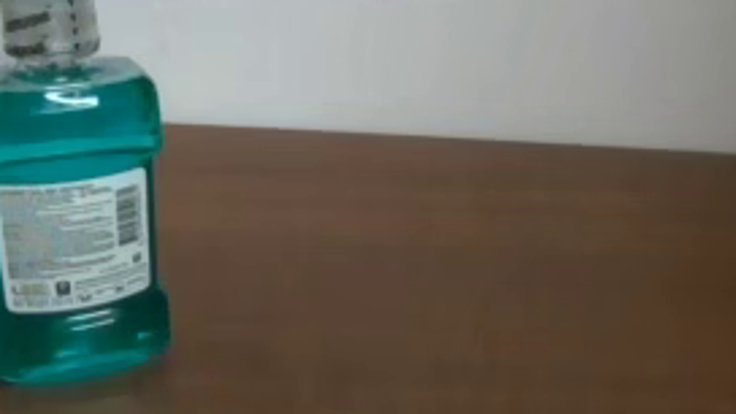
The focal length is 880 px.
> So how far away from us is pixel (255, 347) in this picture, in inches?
15.8 inches
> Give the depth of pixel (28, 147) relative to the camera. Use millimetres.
311 millimetres
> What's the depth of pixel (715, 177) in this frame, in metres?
0.624 metres
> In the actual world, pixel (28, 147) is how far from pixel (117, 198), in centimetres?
4.0 centimetres
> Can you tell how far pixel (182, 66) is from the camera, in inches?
24.1 inches
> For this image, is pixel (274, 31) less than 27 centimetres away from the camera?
No
